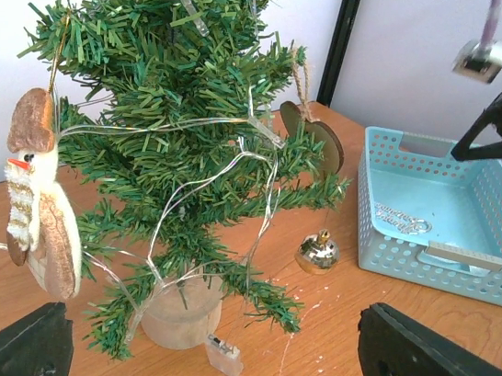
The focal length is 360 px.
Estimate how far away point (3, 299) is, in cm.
42.5
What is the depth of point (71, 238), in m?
0.19
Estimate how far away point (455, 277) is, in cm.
44.2
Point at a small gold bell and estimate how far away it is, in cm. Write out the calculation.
Pixel: (317, 254)
Edges: (298, 265), (335, 243)
Size in pixels = sqrt((335 - 298)^2 + (265 - 243)^2) = 43 px
Actual size: about 3.8 cm
Distance from the camera = focal length * actual size / size in pixels = 360 * 3.8 / 43 = 31.8 cm
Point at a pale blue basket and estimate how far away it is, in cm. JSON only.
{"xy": [409, 175], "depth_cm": 66.9}
